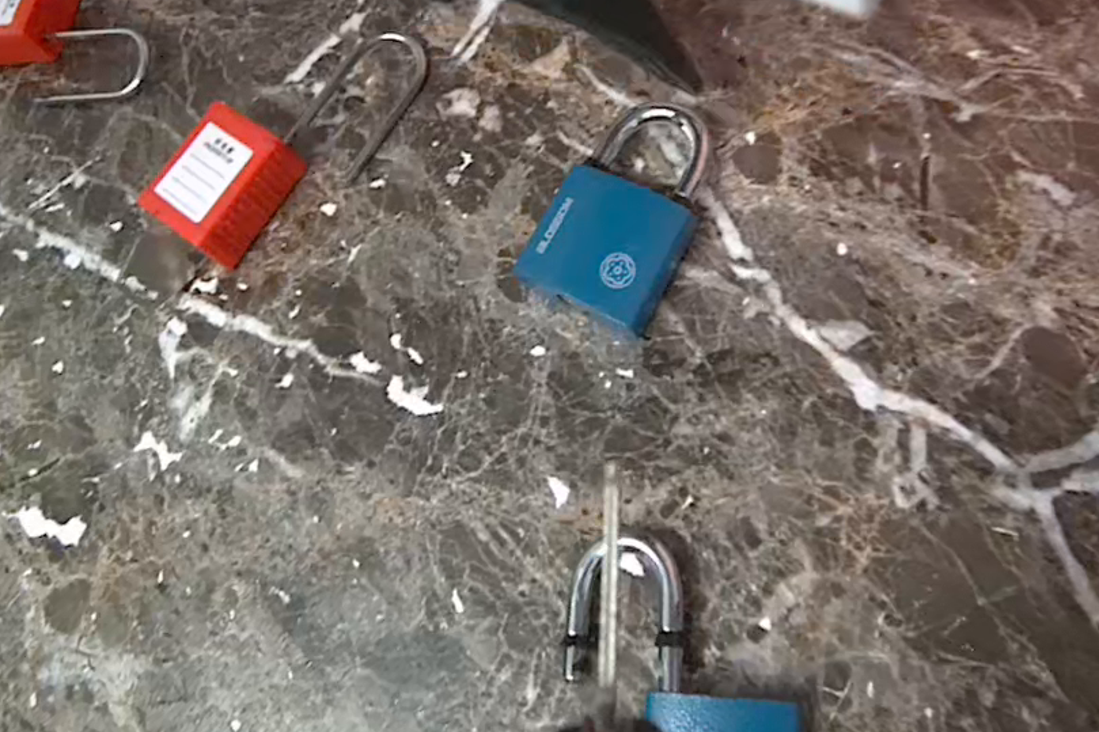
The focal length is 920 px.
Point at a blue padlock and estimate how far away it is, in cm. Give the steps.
Pixel: (610, 241)
Edge pixels: (567, 178), (689, 241)
Span in the image = sqrt((689 - 567)^2 + (241 - 178)^2) = 137 px
Real span ≈ 4.3 cm
Depth = focal length * real span / span in the image = 920 * 4.3 / 137 = 28.9 cm
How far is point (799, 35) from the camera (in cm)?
30.0
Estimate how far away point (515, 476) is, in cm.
26.9
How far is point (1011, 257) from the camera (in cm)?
25.2
